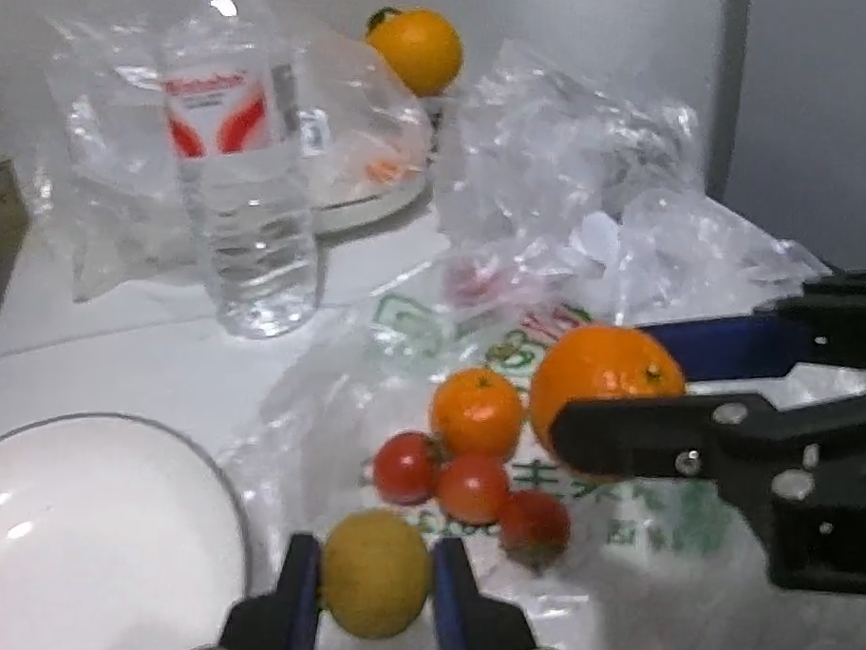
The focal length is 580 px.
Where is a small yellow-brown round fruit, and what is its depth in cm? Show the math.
Pixel: (373, 552)
Edges: (376, 509), (376, 638)
Span in pixels = 638 − 509 = 129 px
Physical span ≈ 2.7 cm
Depth = focal length × physical span ÷ span in pixels = 580 × 2.7 ÷ 129 = 12.1 cm
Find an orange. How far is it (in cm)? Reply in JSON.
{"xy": [473, 411], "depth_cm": 22.6}
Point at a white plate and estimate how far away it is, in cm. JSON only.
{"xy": [99, 531], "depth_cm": 22.3}
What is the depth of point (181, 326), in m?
0.346
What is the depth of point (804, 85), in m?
0.404
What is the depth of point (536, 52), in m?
0.272
